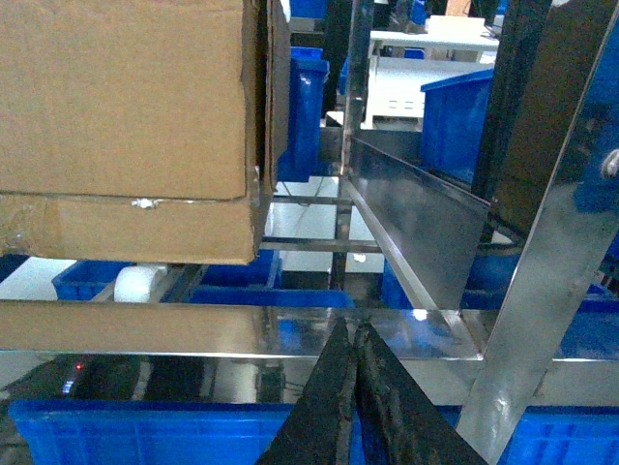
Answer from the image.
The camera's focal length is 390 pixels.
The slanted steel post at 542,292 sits 0.180 m from the camera.
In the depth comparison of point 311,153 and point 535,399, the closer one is point 535,399.
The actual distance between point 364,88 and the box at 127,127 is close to 0.701 m.
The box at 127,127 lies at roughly 0.224 m from the camera.
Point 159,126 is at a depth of 0.224 m.
